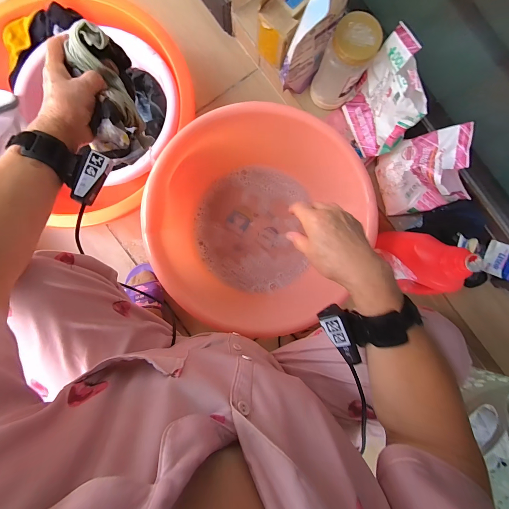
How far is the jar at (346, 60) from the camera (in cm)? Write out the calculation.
Edges: (370, 14), (319, 107)
True size ≈ 23.9 cm
Size in the image = √((370 - 319)² + (107 - 14)²) = 106 px
Focal length ≈ 260 px
Depth = focal length · true size / size in the image = 260 · 23.9 / 106 = 58.6 cm
